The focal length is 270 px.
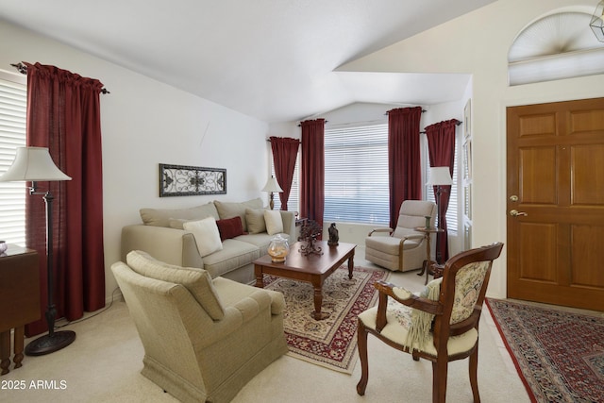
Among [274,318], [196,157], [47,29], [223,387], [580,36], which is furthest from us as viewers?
[196,157]

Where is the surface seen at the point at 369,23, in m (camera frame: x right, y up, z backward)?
(0.72, 1.90, -2.87)

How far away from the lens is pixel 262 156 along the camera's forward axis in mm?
5594

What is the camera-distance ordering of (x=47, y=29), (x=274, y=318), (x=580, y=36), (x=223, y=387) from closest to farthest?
(x=223, y=387) → (x=274, y=318) → (x=47, y=29) → (x=580, y=36)

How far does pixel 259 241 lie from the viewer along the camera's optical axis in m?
3.74

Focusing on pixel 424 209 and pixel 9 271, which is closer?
pixel 9 271

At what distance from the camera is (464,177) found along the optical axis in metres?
3.94

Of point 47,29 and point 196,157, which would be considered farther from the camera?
point 196,157

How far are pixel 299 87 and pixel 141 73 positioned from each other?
209 cm

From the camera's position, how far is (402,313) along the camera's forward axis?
1.61m

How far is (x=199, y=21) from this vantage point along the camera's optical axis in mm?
2396

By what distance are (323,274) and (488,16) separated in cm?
330

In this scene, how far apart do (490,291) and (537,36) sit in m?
2.79

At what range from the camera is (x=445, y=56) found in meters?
3.19

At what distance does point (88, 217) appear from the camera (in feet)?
8.59

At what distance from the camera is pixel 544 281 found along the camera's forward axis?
9.16 feet

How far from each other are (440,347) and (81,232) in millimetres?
3090

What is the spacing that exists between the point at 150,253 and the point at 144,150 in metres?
1.30

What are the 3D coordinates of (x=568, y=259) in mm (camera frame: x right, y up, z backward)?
(2676, -578, -2701)

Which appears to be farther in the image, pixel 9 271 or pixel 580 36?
pixel 580 36

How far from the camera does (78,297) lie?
2533 millimetres

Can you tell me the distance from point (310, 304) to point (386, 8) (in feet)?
10.1

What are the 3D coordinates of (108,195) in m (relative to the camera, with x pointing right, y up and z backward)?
(-2.09, 0.06, -2.91)
